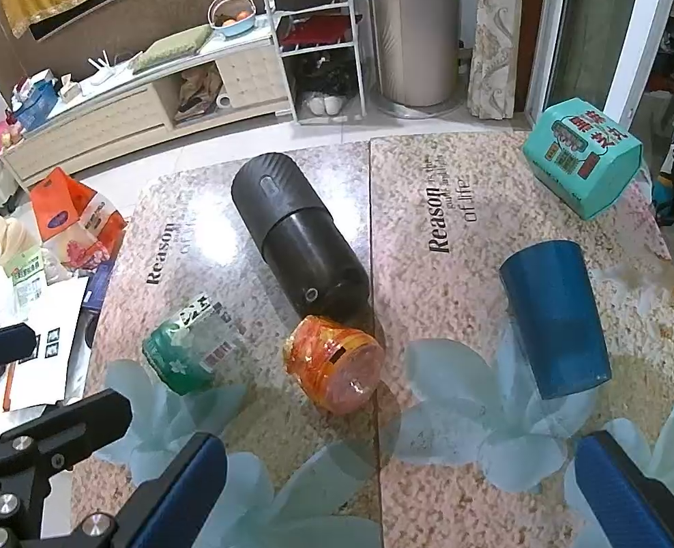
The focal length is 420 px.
Q1. Which one is less deep in the scene, pixel (572, 400) or pixel (368, 36)?
A1. pixel (572, 400)

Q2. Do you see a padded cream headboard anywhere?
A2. no

Q3. Can the camera see the table right now?
A3. yes

Q4. How far back from the lens is the teal box?
A4. about 13.4 inches

